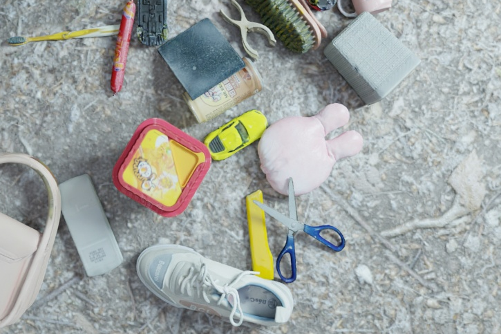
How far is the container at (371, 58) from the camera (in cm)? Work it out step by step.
Endpoints: (343, 29), (397, 85)
Physical span ≈ 12.0 cm
Span in the image = √((397 − 343)² + (85 − 29)²) = 78 px
Focal length ≈ 630 px
Depth = focal length × physical span / span in the image = 630 × 12.0 / 78 = 96.9 cm
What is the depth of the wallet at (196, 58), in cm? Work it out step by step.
Endpoints: (174, 75), (226, 40)
Physical span ≈ 9.5 cm
Span in the image = √((226 − 174)² + (75 − 40)²) = 63 px
Depth = focal length × physical span / span in the image = 630 × 9.5 / 63 = 95.0 cm
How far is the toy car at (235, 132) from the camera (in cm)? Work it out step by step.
Endpoints: (209, 151), (265, 116)
Physical span ≈ 10.1 cm
Span in the image = √((265 − 209)² + (151 − 116)²) = 66 px
Depth = focal length × physical span / span in the image = 630 × 10.1 / 66 = 96.4 cm
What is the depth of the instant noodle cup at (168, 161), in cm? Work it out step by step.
Endpoints: (183, 131), (140, 203)
Physical span ≈ 12.2 cm
Span in the image = √((183 − 140)² + (203 − 131)²) = 84 px
Depth = focal length × physical span / span in the image = 630 × 12.2 / 84 = 91.5 cm
